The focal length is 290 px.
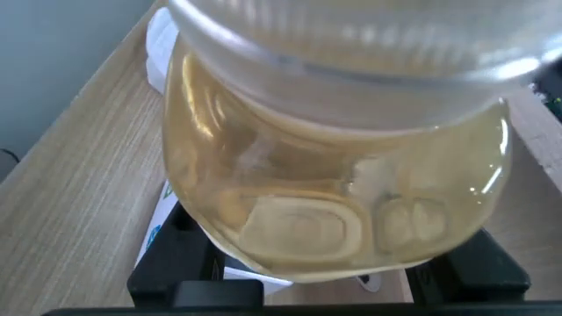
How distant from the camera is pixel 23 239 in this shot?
18.2 centimetres

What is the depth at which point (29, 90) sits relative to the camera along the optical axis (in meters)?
0.90

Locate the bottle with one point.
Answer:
[334,175]

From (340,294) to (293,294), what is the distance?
0.06m

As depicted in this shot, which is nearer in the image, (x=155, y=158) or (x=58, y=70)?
(x=155, y=158)

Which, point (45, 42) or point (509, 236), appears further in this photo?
point (45, 42)

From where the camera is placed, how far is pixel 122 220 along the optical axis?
0.23m

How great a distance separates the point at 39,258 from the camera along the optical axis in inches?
7.18

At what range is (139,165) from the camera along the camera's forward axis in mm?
259

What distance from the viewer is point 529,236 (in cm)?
33.7

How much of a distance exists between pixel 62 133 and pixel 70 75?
101.9cm

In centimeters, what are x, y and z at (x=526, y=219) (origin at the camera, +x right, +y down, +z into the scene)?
(30.1, 7.7, 34.5)

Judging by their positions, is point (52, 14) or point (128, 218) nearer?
point (128, 218)

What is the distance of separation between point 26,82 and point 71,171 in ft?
3.21

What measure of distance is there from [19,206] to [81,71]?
109.1 cm

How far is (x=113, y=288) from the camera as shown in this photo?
0.20 metres

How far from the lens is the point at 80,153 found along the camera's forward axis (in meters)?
0.23

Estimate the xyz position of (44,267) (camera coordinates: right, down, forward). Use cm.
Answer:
(-15.0, 7.1, 18.2)
